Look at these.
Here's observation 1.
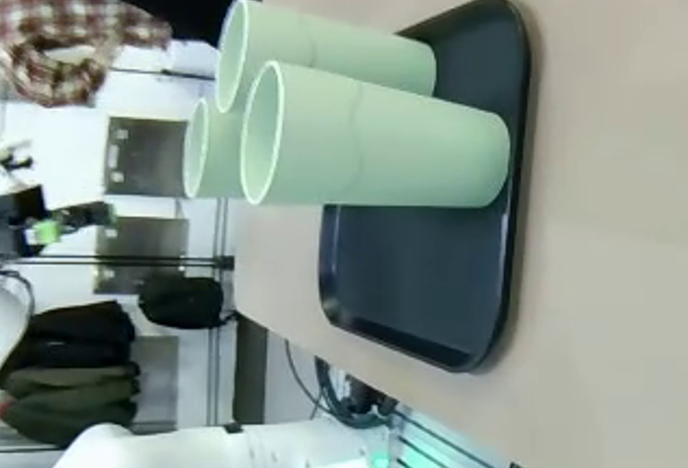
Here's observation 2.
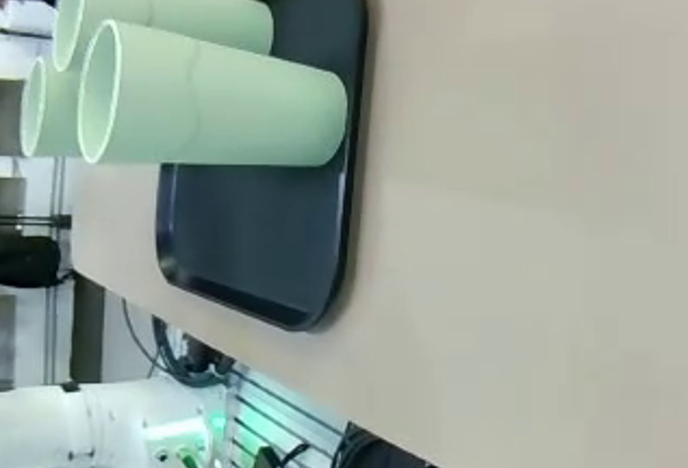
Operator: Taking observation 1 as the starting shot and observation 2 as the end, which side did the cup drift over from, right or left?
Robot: Right
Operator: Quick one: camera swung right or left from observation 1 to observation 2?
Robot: Right
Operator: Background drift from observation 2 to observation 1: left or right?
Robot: Right
